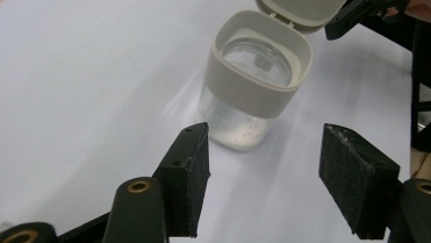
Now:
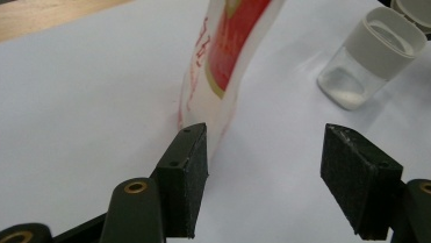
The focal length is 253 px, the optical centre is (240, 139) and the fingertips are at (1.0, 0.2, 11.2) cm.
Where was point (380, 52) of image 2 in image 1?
[251, 91]
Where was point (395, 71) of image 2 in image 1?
[282, 106]
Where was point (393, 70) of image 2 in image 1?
[278, 106]
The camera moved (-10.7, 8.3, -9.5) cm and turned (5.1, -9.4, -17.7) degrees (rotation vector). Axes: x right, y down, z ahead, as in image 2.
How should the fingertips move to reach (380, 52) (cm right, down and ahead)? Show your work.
Same point in image 1: (251, 91)
Lens distortion: small
Without the rotation = (251, 91) rotated by (-5.1, 9.4, 17.7) degrees = (303, 125)
Disparity in x = 303 - 380 = -77 px
Pixels from centre = 303 - 240 = 63 px
Depth = (focal length * move right - pixels from centre * move ahead) / disparity = (253 * (-10.7) - 63 * (-9.5)) / (-77) = (-2707.1 - (-598.5)) / (-77) = -2108.6 / (-77) = 27.4 cm
Right of the camera ≈ 15.3 cm
Down from the camera ≈ -9.5 cm
Offset = (right, down, depth) - fingertips = (15.3, -9.5, 27.4) - (1.0, 0.2, 11.2) = (14.3, -9.7, 16.2) cm
Between the fingers? no
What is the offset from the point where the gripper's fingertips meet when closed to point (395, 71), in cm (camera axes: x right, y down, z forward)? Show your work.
Same point in image 1: (282, 106)
Lens distortion: small
Without the rotation = (282, 106) rotated by (-5.1, 9.4, 17.7) degrees = (330, 149)
Disparity in y = 149 - 71 = 78 px
Pixels from centre = 149 - 139 = 10 px
Depth = (focal length * move down - pixels from centre * move ahead) / disparity = (253 * 8.3 - 10 * (-9.5)) / 78 = (2099.9 - (-95)) / 78 = 2194.9 / 78 = 28.1 cm
Right of the camera ≈ 17.4 cm
Down from the camera ≈ -7.7 cm
Offset = (right, down, depth) - fingertips = (17.4, -7.7, 28.1) - (1.0, 0.2, 11.2) = (16.4, -7.9, 16.9) cm
Between the fingers? no
